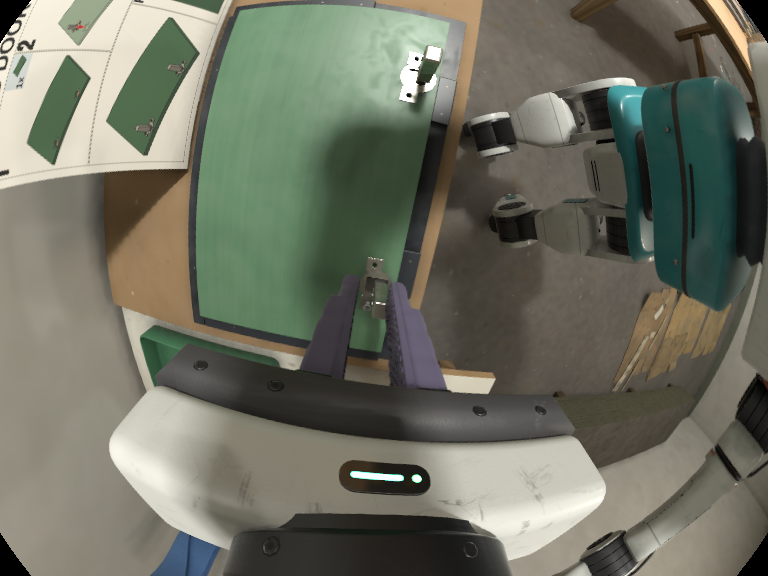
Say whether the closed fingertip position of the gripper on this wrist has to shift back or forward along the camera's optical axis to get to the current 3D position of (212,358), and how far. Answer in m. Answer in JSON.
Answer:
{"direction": "back", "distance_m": 0.139}

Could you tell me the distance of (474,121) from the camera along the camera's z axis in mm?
588

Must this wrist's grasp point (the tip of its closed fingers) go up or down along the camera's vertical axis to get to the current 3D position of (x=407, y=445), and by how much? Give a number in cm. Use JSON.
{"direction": "down", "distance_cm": 3.3}

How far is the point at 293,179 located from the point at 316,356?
233mm

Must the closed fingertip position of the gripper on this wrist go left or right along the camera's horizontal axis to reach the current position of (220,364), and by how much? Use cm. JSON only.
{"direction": "left", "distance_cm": 3.9}

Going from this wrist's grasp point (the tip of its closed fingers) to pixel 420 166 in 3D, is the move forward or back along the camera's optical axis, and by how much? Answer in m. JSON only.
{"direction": "forward", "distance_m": 0.060}

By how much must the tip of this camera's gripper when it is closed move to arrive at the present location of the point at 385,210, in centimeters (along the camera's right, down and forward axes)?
(1.0, -8.7, 7.7)

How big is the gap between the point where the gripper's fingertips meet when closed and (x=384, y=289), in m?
0.07

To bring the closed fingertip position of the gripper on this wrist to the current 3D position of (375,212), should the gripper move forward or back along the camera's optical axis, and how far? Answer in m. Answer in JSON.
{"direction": "forward", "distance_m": 0.077}

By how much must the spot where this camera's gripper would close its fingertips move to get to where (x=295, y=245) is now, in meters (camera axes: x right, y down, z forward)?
(-0.091, -0.052, 0.088)

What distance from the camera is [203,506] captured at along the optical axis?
0.105ft

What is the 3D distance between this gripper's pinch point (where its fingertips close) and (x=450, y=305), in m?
1.10

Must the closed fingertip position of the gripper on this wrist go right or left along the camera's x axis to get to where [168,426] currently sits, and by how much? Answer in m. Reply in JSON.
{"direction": "left", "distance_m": 0.039}

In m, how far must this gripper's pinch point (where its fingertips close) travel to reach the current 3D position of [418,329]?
0.08

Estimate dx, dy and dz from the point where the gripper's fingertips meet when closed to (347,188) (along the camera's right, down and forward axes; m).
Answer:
(-0.030, -0.109, 0.067)

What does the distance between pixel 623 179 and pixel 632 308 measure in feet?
5.36

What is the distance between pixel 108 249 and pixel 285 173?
0.38 metres

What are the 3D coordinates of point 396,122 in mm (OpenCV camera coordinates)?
(13, -173, 250)

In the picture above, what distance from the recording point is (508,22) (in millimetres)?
755

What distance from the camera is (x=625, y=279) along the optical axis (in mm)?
1229
